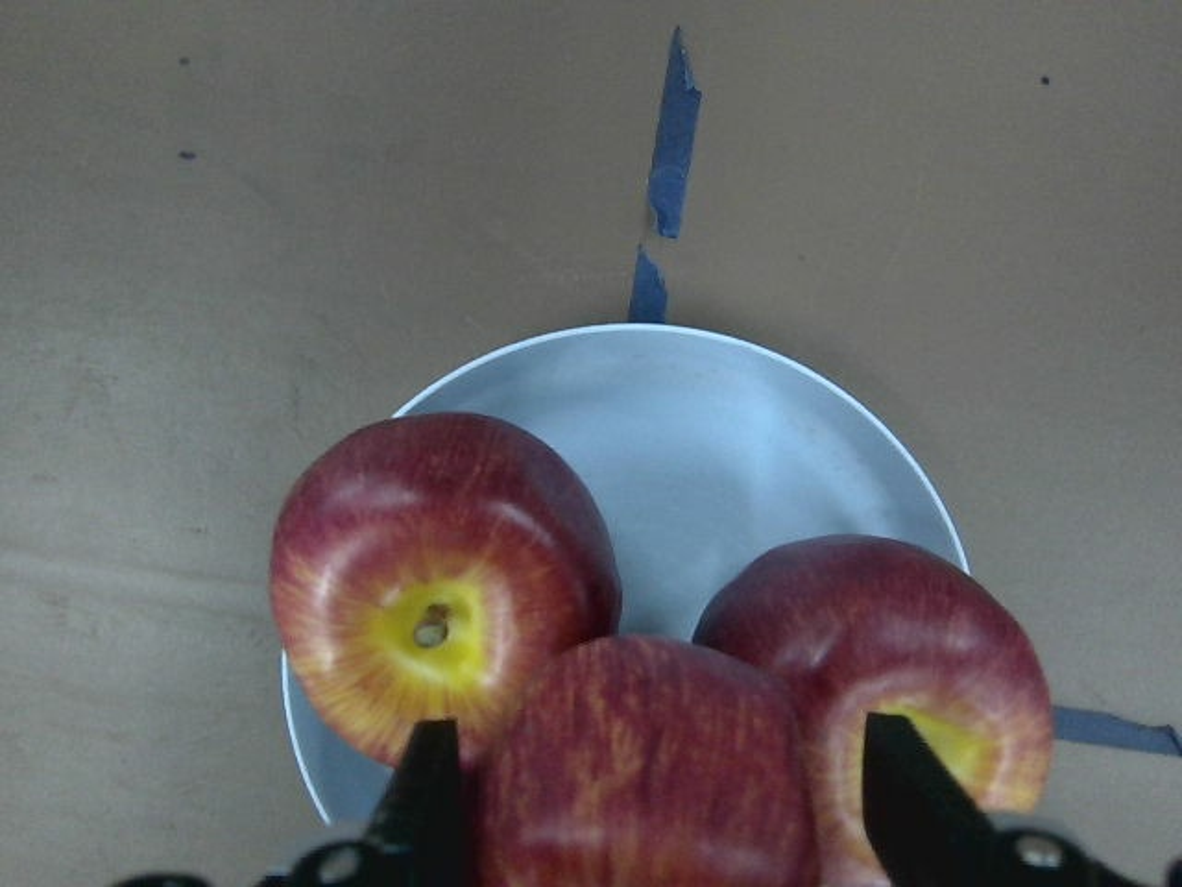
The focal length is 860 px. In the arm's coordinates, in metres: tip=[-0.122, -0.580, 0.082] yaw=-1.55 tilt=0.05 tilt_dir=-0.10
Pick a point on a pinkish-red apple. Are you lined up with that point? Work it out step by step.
Pinkish-red apple: at (641, 767)
Going straight down, the gripper lands at: (657, 752)
Gap right in the picture ≈ -0.005 m
Gap up in the picture ≈ 0.014 m
Picture right, in the arm's axes = (cos(yaw), sin(yaw)) = (cos(-1.55), sin(-1.55)) = (0.021, -1.000)
Picture up, in the arm's axes = (-sin(yaw), cos(yaw)) = (1.000, 0.021)
Move = gap right × picture right + gap up × picture up = -0.005 × (0.021, -1.000) + 0.014 × (1.000, 0.021) = (0.014, 0.005) m
Target = tip + move = (-0.122, -0.580) + (0.014, 0.005) = (-0.108, -0.575) m
Length of the move = √(0.014² + 0.005²) = 0.015 m
Lined up (within 0.02 m)? 0.015 < 0.02, so yes
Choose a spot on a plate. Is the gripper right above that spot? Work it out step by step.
Plate: at (715, 451)
Going straight down, the gripper lands at: (657, 752)
Gap right in the picture ≈ 0.022 m
Gap up in the picture ≈ 0.051 m
Picture right, in the arm's axes = (cos(yaw), sin(yaw)) = (cos(-1.55), sin(-1.55)) = (0.021, -1.000)
Picture up, in the arm's axes = (-sin(yaw), cos(yaw)) = (1.000, 0.021)
Move = gap right × picture right + gap up × picture up = 0.022 × (0.021, -1.000) + 0.051 × (1.000, 0.021) = (0.051, -0.021) m
Target = tip + move = (-0.122, -0.580) + (0.051, -0.021) = (-0.071, -0.601) m
Length of the move = √(0.051² + (-0.021)²) = 0.055 m
Lined up (within 0.02 m)? 0.055 ≥ 0.02, so no
